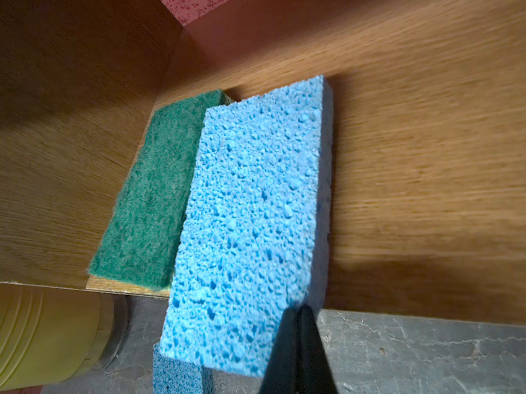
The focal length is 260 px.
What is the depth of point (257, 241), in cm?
11.1
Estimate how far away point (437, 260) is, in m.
0.092
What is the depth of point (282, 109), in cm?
13.0
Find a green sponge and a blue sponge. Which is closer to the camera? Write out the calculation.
Green sponge: pixel (135, 254), depth ≈ 14.3 cm
Blue sponge: pixel (253, 250), depth ≈ 11.1 cm
Compare the depths: 11.1 < 14.3
Closer: blue sponge
